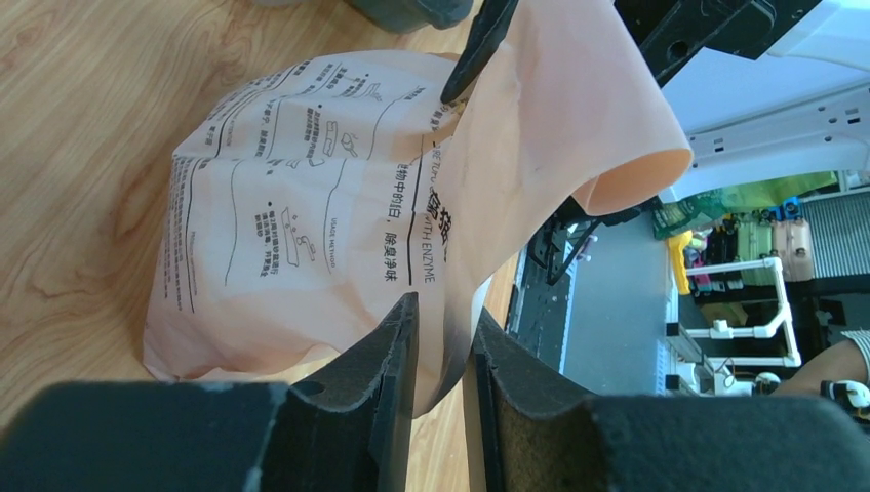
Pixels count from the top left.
Lengthwise, the bag at (792, 240) comes in at around 0.5 meters.
